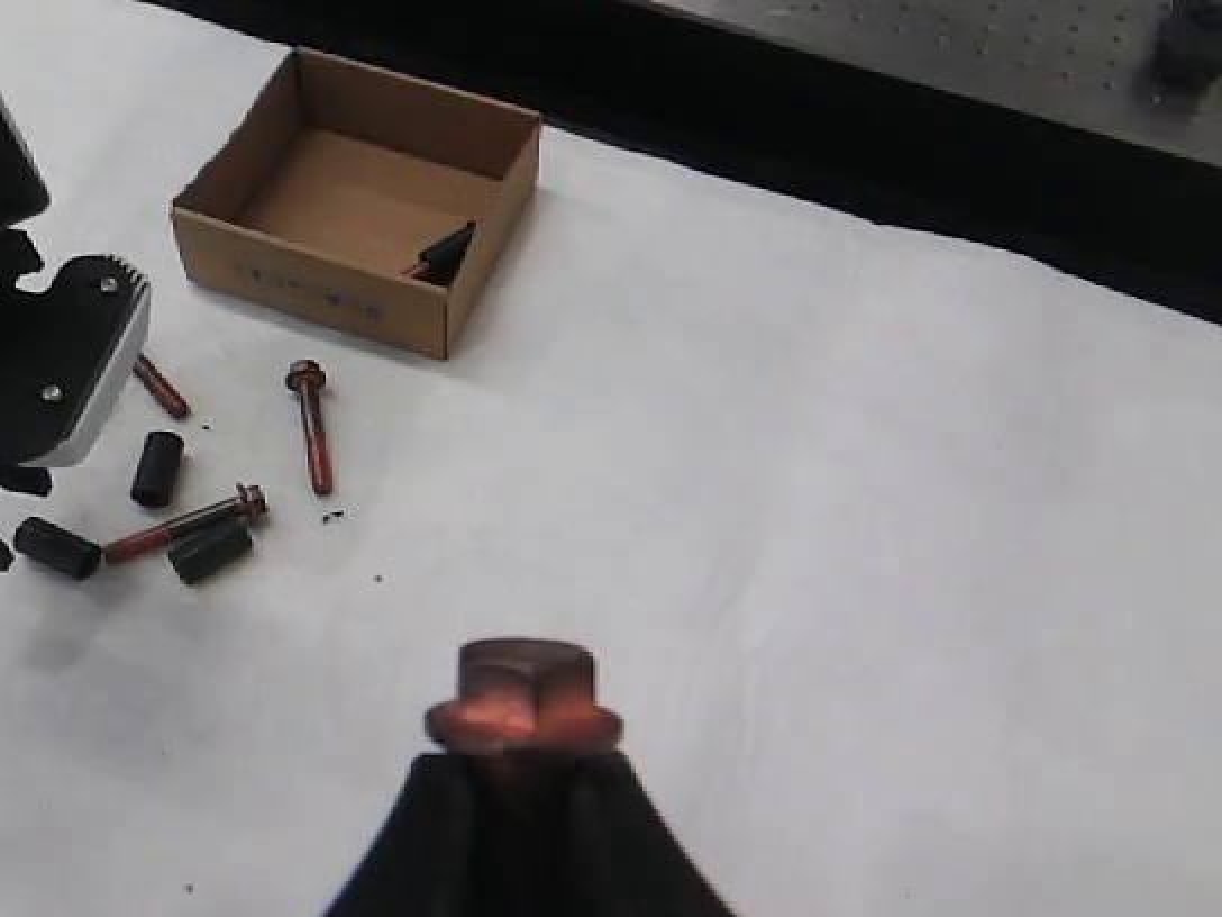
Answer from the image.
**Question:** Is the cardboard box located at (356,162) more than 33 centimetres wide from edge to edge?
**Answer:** no

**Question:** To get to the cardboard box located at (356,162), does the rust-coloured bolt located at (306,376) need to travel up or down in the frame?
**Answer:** up

